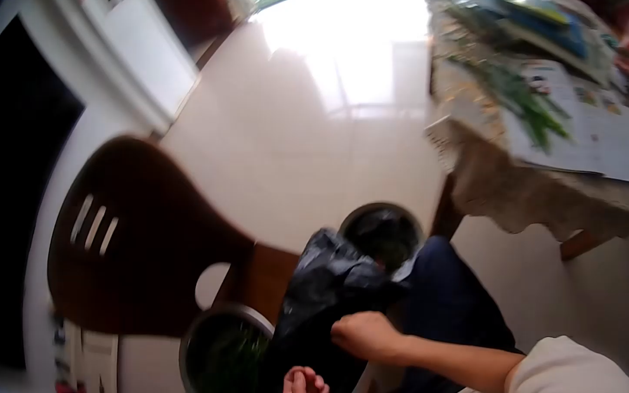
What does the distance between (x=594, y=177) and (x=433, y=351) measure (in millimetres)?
363

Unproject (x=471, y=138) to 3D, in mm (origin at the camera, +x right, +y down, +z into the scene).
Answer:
(234, -91, 346)

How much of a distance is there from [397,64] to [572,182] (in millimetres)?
3517

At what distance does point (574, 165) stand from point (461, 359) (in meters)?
0.33

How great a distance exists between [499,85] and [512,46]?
0.13 meters

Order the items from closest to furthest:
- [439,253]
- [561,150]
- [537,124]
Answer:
1. [561,150]
2. [537,124]
3. [439,253]

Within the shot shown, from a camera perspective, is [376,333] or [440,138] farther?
[440,138]

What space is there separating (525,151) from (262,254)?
2.048 feet

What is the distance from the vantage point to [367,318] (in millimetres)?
355

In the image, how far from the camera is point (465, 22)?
43.7cm

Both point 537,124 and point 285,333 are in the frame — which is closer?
point 537,124

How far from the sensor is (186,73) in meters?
1.75

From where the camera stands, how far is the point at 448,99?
372mm

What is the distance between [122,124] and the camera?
142.1 centimetres

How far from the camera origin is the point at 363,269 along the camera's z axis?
439 millimetres

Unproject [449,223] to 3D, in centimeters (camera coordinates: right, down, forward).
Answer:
(35.0, 7.0, 63.4)

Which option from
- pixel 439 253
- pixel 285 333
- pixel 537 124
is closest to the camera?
pixel 537 124

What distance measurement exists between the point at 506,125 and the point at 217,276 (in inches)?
30.87

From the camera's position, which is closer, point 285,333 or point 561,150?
point 561,150

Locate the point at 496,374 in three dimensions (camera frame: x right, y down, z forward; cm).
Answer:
(22.6, 23.6, 22.8)

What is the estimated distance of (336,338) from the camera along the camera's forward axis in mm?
387

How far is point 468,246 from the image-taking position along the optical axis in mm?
1032

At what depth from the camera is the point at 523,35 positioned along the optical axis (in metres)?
0.34
